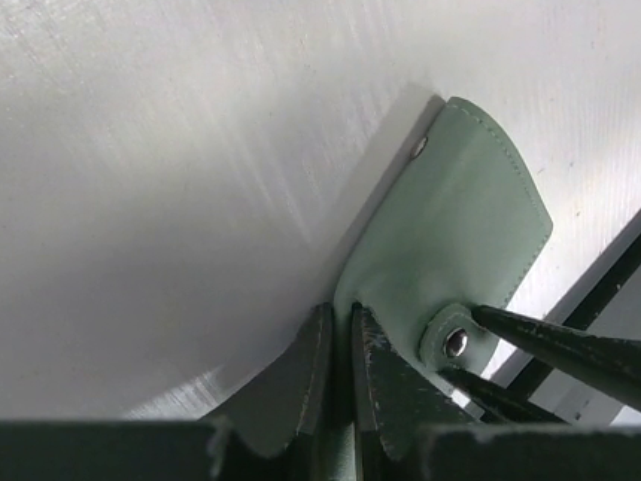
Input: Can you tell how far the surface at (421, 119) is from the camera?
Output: 0.147 m
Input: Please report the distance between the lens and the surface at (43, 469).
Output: 0.033 m
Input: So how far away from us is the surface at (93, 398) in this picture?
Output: 0.115 m
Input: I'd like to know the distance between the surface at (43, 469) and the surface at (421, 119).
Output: 0.129 m
